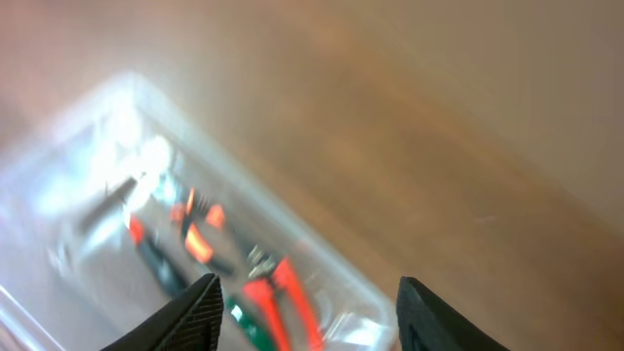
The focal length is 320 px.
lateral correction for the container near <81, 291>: left
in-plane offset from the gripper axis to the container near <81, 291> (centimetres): 22.5 left, 16.1 down
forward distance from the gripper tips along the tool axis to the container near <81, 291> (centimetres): 15.9
